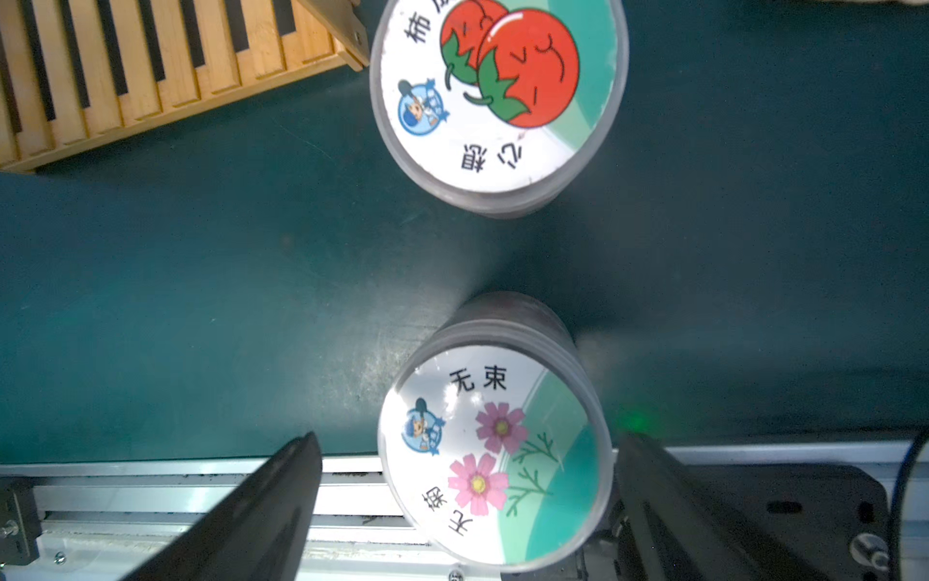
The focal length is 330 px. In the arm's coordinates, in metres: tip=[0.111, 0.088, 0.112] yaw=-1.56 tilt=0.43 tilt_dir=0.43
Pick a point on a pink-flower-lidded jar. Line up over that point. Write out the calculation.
Pink-flower-lidded jar: at (495, 449)
Spot straight below the gripper: (477, 423)
Error right in the picture ≈ 0.006 m
Error up in the picture ≈ -0.008 m
Picture right, in the arm's axes = (cos(yaw), sin(yaw)) = (cos(-1.56), sin(-1.56)) = (0.011, -1.000)
Picture up, in the arm's axes = (-sin(yaw), cos(yaw)) = (1.000, 0.011)
Move = error right × picture right + error up × picture up = 0.006 × (0.011, -1.000) + (-0.008) × (1.000, 0.011) = (-0.008, -0.006) m
Goal = tip + move = (0.111, 0.088) + (-0.008, -0.006) = (0.103, 0.082) m
Length of the move = √((-0.008)² + (-0.006)²) = 0.010 m
Lined up to begin with (within 0.02 m)? 0.010 < 0.02, so yes
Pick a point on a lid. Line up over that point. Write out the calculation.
Lid: at (498, 79)
Spot straight below the gripper: (477, 423)
Error right in the picture ≈ 0.006 m
Error up in the picture ≈ 0.109 m
Picture right, in the arm's axes = (cos(yaw), sin(yaw)) = (cos(-1.56), sin(-1.56)) = (0.011, -1.000)
Picture up, in the arm's axes = (-sin(yaw), cos(yaw)) = (1.000, 0.011)
Move = error right × picture right + error up × picture up = 0.006 × (0.011, -1.000) + 0.109 × (1.000, 0.011) = (0.109, -0.005) m
Goal = tip + move = (0.111, 0.088) + (0.109, -0.005) = (0.220, 0.083) m
Length of the move = √(0.109² + (-0.005)²) = 0.109 m
Lined up to begin with (within 0.02 m)? 0.109 ≥ 0.02, so no
